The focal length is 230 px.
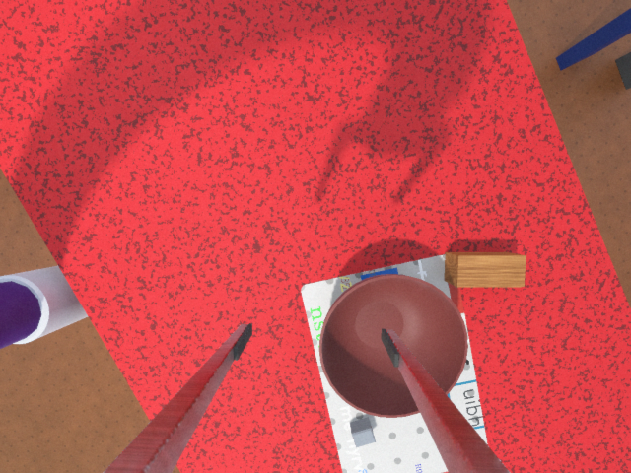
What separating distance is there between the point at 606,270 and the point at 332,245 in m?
0.37

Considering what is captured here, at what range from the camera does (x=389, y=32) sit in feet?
0.94

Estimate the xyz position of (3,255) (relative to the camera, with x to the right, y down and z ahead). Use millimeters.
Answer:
(-1446, 89, 1080)

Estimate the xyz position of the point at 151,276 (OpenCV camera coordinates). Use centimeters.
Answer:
(-21.9, 5.3, 31.1)

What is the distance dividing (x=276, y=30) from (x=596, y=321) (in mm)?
566

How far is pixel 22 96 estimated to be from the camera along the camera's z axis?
0.960 ft

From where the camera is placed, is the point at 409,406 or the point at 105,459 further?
the point at 105,459

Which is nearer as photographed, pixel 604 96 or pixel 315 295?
pixel 315 295

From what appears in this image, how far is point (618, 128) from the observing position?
1.03m

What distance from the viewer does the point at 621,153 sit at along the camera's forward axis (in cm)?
104.3

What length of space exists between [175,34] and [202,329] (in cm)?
37.6

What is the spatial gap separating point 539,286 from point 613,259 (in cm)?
132.9

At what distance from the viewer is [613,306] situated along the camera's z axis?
31.4 centimetres

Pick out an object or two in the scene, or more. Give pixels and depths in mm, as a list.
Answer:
- bowl (364, 350): 311 mm
- block (484, 269): 279 mm

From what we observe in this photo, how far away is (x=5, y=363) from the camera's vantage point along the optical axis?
3.679ft

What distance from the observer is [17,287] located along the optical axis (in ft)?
0.93

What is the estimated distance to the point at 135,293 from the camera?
312mm

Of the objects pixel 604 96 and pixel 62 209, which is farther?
pixel 604 96
